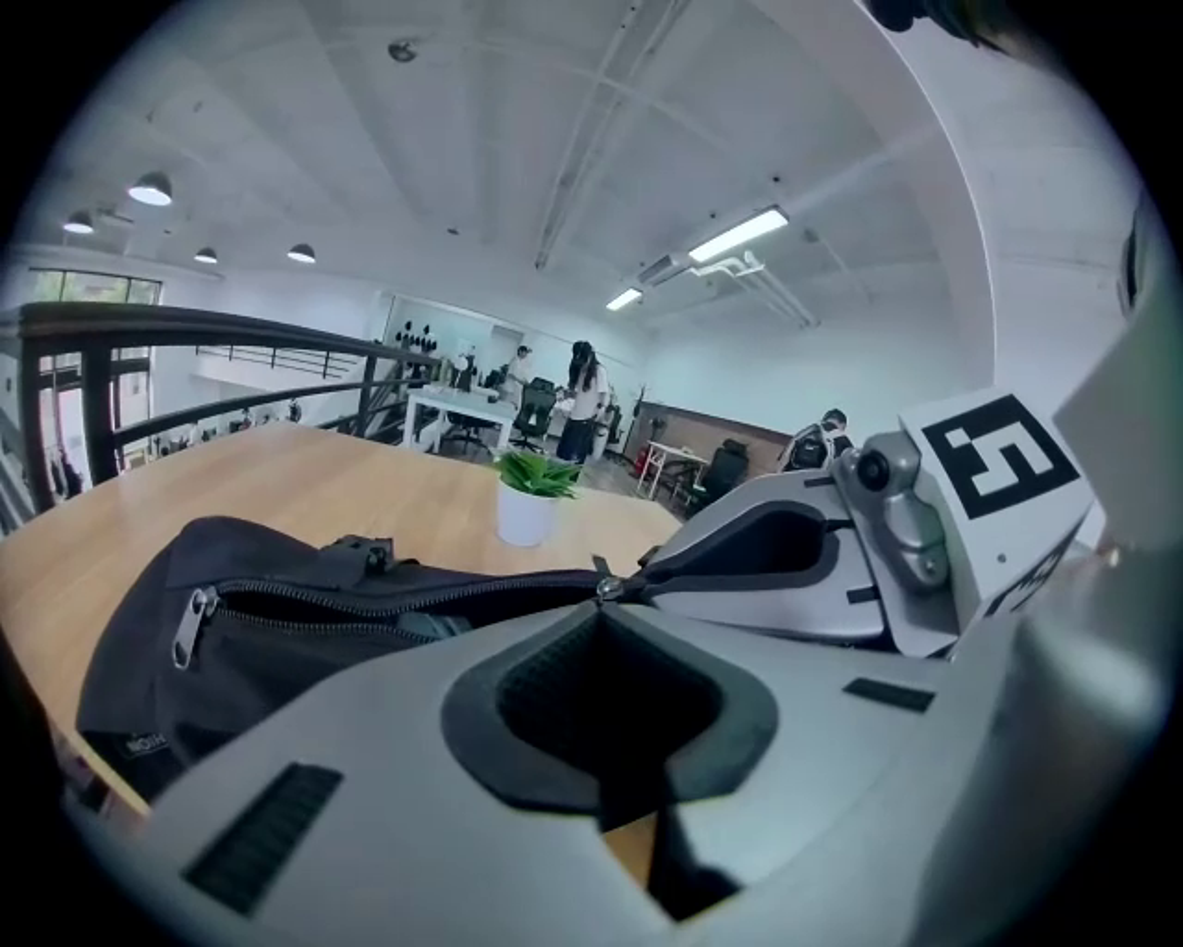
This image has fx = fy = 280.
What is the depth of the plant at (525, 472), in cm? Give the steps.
Real span ≈ 12.0 cm
Opposite edges: (495, 467), (573, 482)
Apparent span = sqrt((573 - 495)^2 + (482 - 467)^2) = 79 px
Distance = focal length * real span / apparent span = 280 * 12.0 / 79 = 42.5 cm
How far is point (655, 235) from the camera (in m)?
2.96
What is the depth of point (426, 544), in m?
0.35
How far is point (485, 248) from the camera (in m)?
4.39
